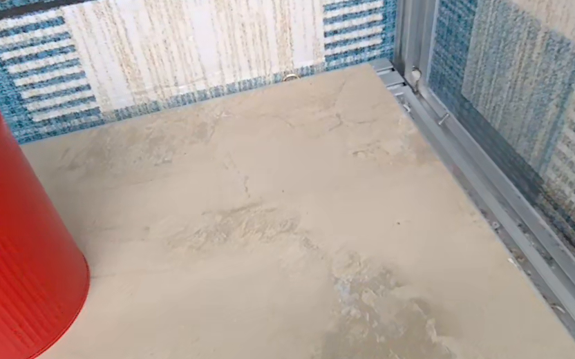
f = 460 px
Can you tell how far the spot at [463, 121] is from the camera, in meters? 0.495
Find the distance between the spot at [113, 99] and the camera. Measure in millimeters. 501
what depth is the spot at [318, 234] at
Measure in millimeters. 357
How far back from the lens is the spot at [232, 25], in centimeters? 48.7
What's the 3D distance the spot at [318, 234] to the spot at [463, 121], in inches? 9.2
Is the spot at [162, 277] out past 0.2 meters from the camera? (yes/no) Yes.
